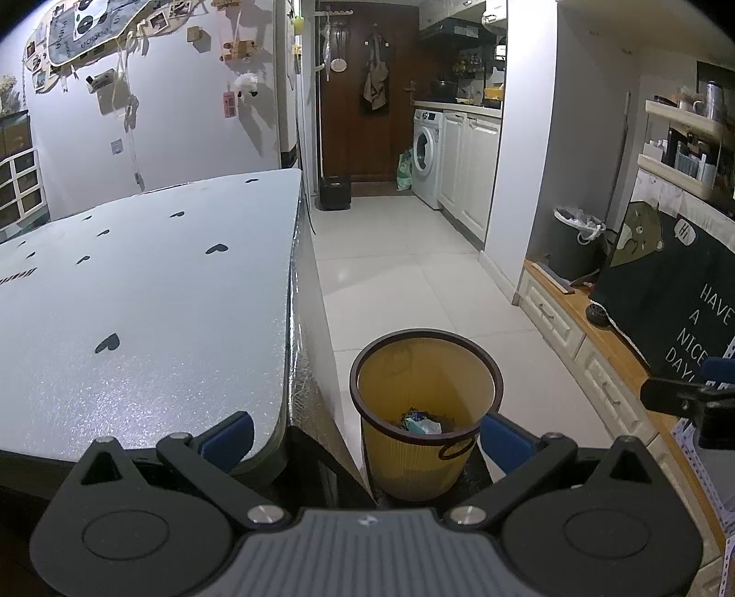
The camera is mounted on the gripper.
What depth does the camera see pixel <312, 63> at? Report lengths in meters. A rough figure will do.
Roughly 2.17 m from the viewpoint.
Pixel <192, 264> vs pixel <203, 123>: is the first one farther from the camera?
No
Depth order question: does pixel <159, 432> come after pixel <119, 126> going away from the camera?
No
